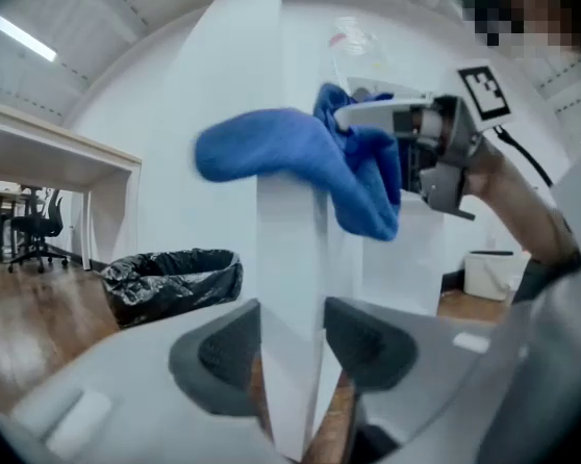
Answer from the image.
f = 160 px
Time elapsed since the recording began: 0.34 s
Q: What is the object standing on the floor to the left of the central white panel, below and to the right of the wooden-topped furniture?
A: It is a waste bin lined with a black plastic bag.
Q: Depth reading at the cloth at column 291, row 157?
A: 7.8 centimeters
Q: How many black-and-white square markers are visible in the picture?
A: There is one black-and-white square marker visible.
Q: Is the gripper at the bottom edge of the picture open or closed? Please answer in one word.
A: Open
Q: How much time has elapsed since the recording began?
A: 0.34 s
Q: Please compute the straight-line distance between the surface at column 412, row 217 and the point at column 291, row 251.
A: 42.0 centimeters
